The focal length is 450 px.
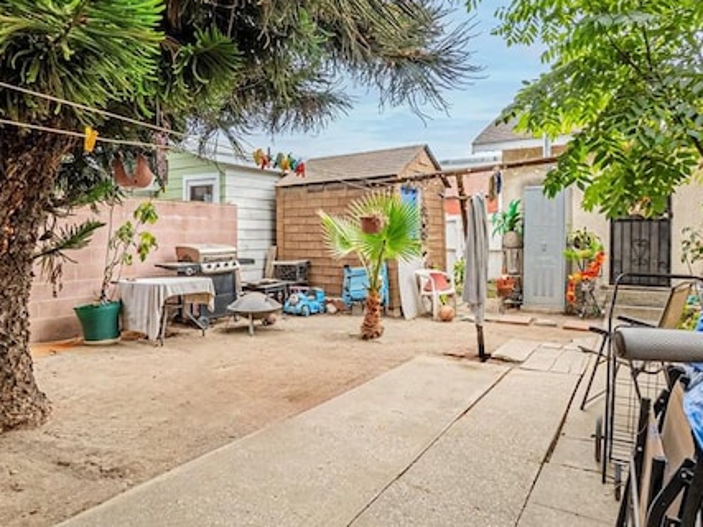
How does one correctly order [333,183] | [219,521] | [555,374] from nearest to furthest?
[219,521] < [555,374] < [333,183]

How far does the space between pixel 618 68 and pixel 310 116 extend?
2.91 meters

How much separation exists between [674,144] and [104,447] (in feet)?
12.5

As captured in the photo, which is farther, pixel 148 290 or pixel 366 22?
pixel 148 290

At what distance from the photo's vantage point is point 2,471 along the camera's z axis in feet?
9.11

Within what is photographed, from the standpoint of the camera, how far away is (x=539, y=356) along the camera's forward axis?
17.6 ft

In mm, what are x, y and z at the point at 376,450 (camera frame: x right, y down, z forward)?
(165, 1205, 2949)

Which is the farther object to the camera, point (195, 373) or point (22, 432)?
point (195, 373)

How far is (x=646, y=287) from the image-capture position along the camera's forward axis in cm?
774

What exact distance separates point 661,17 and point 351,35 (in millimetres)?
1666

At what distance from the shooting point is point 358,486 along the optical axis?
252cm

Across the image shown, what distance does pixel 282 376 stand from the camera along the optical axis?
4769mm

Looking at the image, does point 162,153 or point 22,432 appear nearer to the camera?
point 22,432

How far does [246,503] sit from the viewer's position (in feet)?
7.73

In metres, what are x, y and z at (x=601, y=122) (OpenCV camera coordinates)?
(1.24, -0.70, 2.16)

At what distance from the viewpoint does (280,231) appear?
1026 cm

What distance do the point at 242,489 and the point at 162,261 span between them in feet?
19.2

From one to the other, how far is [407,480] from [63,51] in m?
2.64

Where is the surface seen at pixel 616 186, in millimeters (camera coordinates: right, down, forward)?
(1463, -425, 2420)

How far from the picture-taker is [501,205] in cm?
908

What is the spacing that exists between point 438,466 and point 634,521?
4.65ft

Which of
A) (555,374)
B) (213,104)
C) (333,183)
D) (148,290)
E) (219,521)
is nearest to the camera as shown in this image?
(219,521)

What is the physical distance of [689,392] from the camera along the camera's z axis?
0.86 meters
